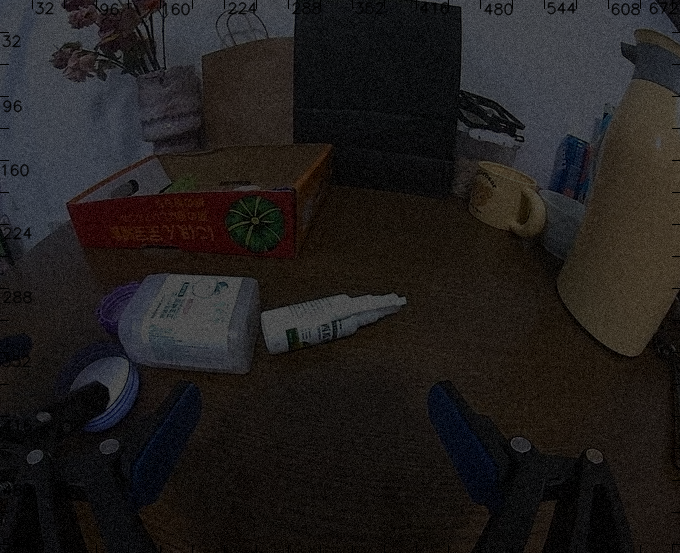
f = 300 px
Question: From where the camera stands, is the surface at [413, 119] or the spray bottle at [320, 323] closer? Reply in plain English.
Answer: Of the spray bottle at [320, 323] and the surface at [413, 119], the one nearer the lens is the spray bottle at [320, 323].

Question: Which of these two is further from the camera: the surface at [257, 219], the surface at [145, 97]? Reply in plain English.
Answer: Between the surface at [257, 219] and the surface at [145, 97], the greater distance from the camera belongs to the surface at [145, 97].

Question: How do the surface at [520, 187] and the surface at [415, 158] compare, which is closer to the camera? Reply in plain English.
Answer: Out of the surface at [520, 187] and the surface at [415, 158], closest to the camera is the surface at [520, 187].

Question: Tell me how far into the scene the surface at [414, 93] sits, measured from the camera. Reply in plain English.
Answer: The surface at [414, 93] appears at a camera distance of 368 millimetres.

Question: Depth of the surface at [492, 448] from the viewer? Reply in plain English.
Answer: In camera coordinates, the surface at [492, 448] has a depth of 66 millimetres.

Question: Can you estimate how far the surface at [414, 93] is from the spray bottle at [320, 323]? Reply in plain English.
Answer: A string stretched from the spray bottle at [320, 323] to the surface at [414, 93] would measure 368 millimetres.

